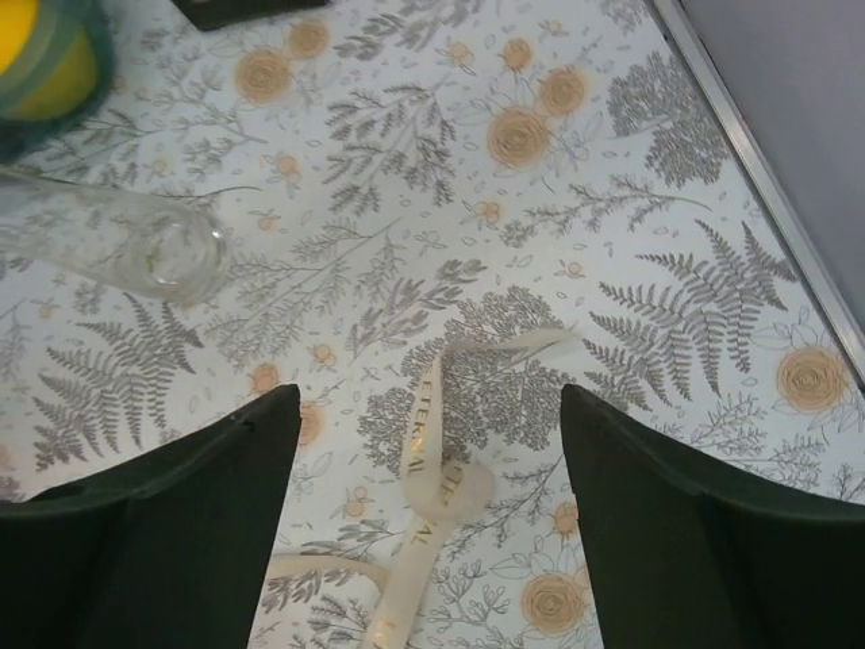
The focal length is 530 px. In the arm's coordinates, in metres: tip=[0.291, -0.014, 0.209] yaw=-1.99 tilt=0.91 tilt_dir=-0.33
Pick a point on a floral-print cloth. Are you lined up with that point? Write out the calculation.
Floral-print cloth: at (430, 175)
Spot straight below the gripper: (467, 369)
Gap right in the image ≈ -0.024 m
Gap up in the image ≈ 0.130 m
Image right, in the arm's axes = (cos(yaw), sin(yaw)) = (cos(-1.99), sin(-1.99)) = (-0.407, -0.913)
Image up, in the arm's axes = (-sin(yaw), cos(yaw)) = (0.913, -0.407)
Move = gap right · image right + gap up · image up = -0.024 · (-0.407, -0.913) + 0.130 · (0.913, -0.407) = (0.128, -0.031) m
New position = tip + move = (0.291, -0.014) + (0.128, -0.031) = (0.419, -0.045) m
Length of the move = √(0.128² + (-0.031)²) = 0.132 m
Lined up (within 0.02 m)? 0.132 ≥ 0.02, so no
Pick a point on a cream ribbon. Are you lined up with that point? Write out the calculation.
Cream ribbon: at (446, 494)
Spot straight below the gripper: (467, 369)
Gap right in the image ≈ -0.014 m
Gap up in the image ≈ -0.081 m
Image right, in the arm's axes = (cos(yaw), sin(yaw)) = (cos(-1.99), sin(-1.99)) = (-0.407, -0.913)
Image up, in the arm's axes = (-sin(yaw), cos(yaw)) = (0.913, -0.407)
Move = gap right · image right + gap up · image up = -0.014 · (-0.407, -0.913) + (-0.081) · (0.913, -0.407) = (-0.068, 0.046) m
New position = tip + move = (0.291, -0.014) + (-0.068, 0.046) = (0.223, 0.032) m
Length of the move = √((-0.068)² + 0.046²) = 0.082 m
Lined up (within 0.02 m)? 0.082 ≥ 0.02, so no
